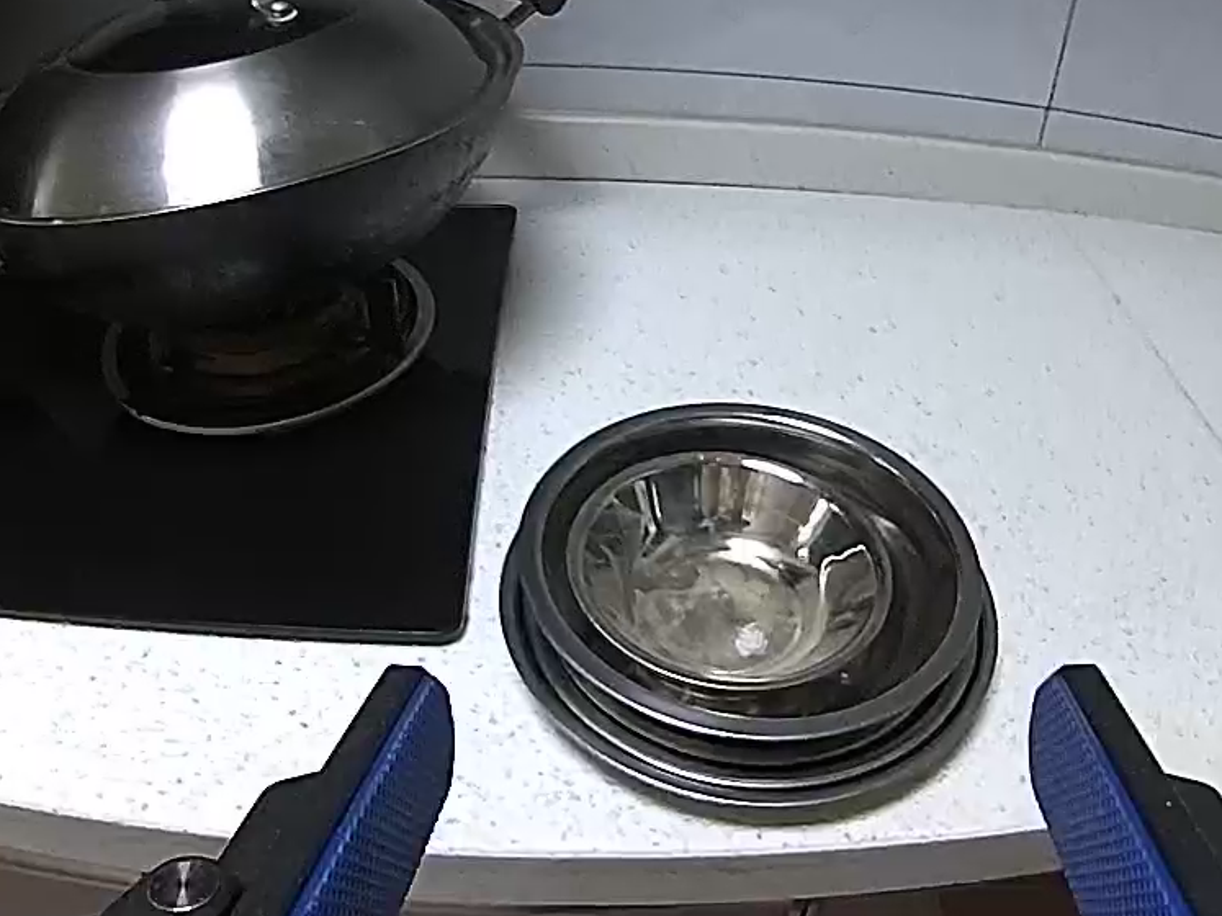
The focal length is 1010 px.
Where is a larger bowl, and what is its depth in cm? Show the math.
Location: (939, 594)
Edge pixels: (520, 523), (978, 625)
Apparent size = √((978 − 520)² + (625 − 523)²) = 469 px
Actual size ≈ 19.0 cm
Distance = focal length × actual size ÷ apparent size = 1010 × 19.0 ÷ 469 = 40.9 cm
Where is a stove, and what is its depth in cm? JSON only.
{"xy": [4, 453], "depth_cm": 45.6}
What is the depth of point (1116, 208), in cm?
84.6
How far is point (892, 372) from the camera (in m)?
0.61
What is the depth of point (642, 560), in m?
0.43
